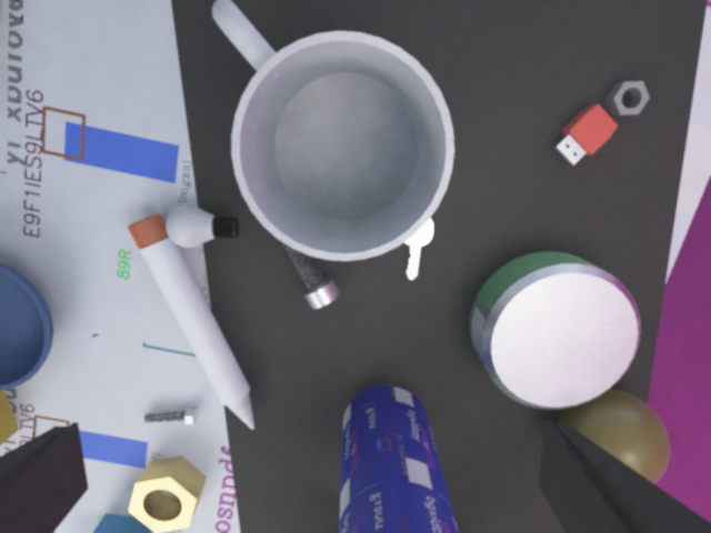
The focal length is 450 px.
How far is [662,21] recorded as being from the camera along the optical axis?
0.761 ft

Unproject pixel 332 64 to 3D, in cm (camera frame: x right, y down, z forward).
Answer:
(-1.0, -9.2, 20.7)

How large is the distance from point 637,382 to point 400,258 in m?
0.171

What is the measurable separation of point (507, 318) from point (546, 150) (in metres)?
0.094

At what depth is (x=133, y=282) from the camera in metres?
0.268

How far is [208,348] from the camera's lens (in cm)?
25.9

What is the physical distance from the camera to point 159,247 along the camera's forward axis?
24.4 cm

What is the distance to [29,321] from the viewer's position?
0.270 m

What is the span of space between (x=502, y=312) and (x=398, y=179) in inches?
3.54

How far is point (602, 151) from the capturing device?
0.249 meters

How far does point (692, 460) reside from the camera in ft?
1.858

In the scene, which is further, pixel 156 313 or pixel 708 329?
pixel 708 329

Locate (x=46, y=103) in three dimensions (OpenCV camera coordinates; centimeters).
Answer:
(-16.4, -8.6, 24.1)

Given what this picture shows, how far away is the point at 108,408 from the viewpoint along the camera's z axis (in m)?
0.290

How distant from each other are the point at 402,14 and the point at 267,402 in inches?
9.29

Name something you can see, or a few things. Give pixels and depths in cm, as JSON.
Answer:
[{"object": "bolt", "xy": [314, 280], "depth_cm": 25.3}, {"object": "bulb", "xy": [198, 227], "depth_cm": 23.9}, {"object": "plug", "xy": [586, 133], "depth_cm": 23.7}, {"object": "key", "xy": [416, 245], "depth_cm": 25.9}, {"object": "can", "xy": [391, 466], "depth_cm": 20.9}, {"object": "marker", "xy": [192, 314], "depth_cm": 25.4}]

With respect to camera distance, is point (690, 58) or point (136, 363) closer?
point (690, 58)

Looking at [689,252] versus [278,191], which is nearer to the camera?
[278,191]
